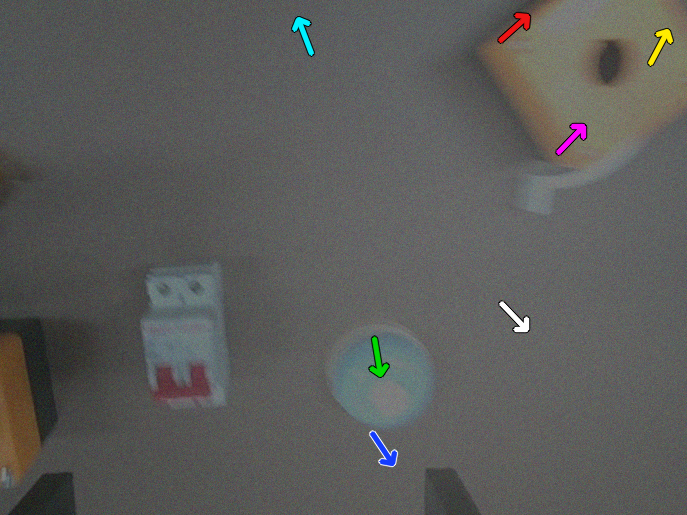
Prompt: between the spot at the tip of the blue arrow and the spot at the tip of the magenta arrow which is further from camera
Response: The spot at the tip of the blue arrow

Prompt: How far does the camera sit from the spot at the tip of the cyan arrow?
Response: 0.329 metres

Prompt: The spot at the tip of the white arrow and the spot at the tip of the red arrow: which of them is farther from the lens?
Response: The spot at the tip of the white arrow

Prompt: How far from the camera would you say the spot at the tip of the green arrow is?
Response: 0.344 metres

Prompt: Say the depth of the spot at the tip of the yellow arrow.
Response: 0.287 metres

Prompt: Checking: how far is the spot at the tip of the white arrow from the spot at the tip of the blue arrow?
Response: 0.126 metres

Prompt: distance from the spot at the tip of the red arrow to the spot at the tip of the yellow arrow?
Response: 0.062 metres

